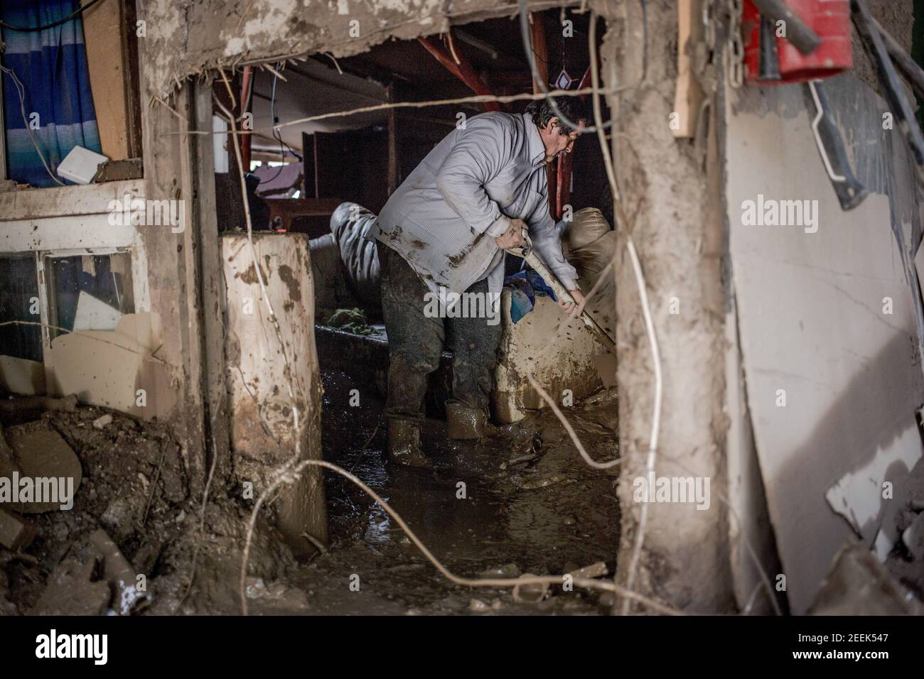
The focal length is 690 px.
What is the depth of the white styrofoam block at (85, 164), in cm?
360.4
